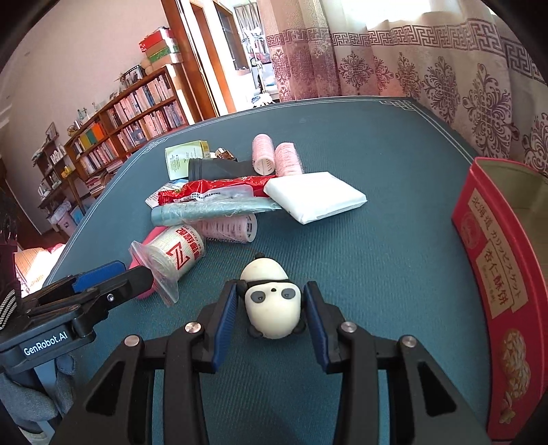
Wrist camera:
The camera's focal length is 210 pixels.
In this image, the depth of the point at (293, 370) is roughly 0.104 m.
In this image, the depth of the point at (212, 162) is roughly 0.211 m.
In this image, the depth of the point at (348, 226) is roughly 0.166 m.
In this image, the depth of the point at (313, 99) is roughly 0.427 m.
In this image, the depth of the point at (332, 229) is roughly 0.167 m.
